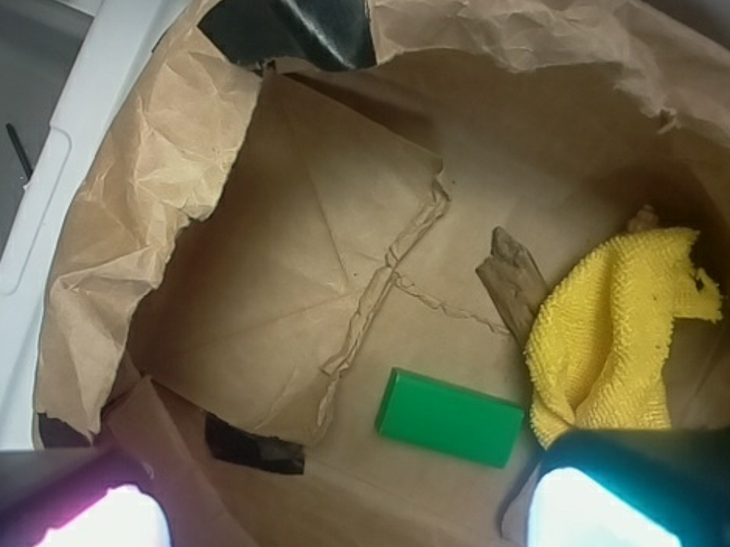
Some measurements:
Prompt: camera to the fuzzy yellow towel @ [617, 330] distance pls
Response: 20.3 centimeters

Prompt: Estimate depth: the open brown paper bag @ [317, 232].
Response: 23.4 centimeters

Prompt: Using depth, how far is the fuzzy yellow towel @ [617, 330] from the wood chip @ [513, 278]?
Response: 4.7 centimeters

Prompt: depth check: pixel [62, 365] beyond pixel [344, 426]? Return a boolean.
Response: False

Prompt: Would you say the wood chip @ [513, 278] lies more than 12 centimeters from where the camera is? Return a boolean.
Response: True

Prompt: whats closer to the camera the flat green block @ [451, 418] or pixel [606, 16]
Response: Pixel [606, 16]

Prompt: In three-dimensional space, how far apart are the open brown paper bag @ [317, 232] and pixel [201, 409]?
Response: 9.9 centimeters

